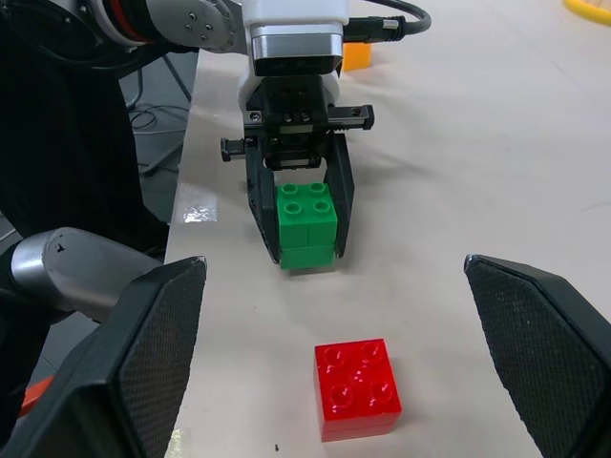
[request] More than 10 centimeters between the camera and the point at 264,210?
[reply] yes
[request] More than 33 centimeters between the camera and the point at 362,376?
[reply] no
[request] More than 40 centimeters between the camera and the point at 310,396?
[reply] no
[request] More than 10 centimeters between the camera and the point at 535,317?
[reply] no
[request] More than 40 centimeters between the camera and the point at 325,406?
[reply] no
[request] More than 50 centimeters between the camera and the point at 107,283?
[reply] no
